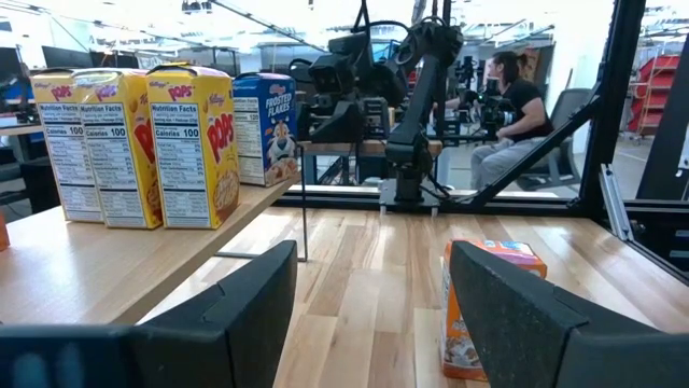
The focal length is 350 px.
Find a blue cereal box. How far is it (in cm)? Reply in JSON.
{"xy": [264, 98], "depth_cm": 38.3}
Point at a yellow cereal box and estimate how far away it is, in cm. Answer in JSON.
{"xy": [111, 87], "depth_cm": 25.1}
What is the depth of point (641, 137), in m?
4.980
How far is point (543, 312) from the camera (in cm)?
6.4
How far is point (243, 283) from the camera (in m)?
0.075
